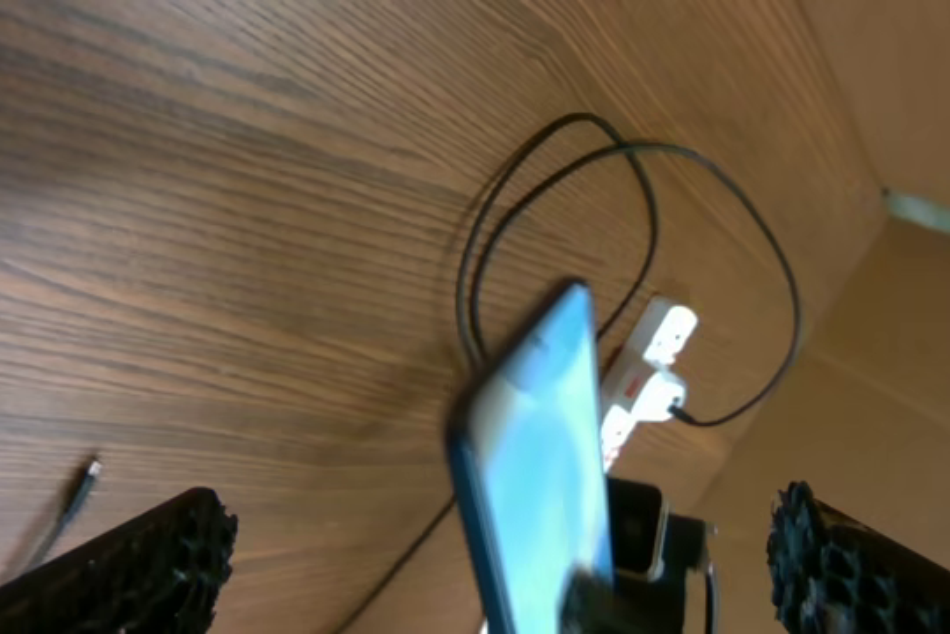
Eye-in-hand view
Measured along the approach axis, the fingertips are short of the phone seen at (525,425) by 0.04 m.
